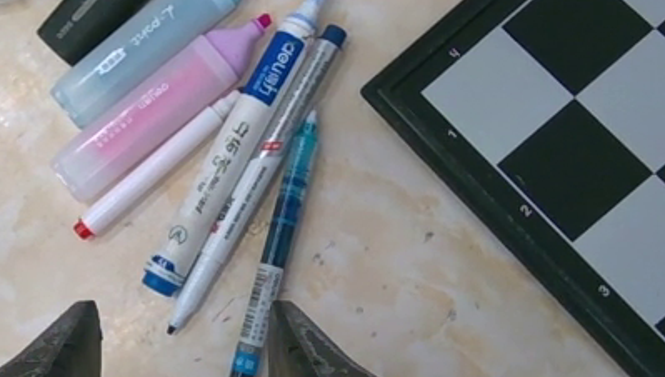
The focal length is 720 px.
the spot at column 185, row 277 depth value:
10 inches
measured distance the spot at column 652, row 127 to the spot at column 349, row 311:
5 inches
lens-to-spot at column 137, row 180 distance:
11 inches
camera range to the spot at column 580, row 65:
10 inches
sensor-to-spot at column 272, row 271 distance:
10 inches
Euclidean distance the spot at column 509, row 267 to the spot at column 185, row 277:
5 inches
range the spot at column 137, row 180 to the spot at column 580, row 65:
6 inches
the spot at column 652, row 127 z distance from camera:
10 inches
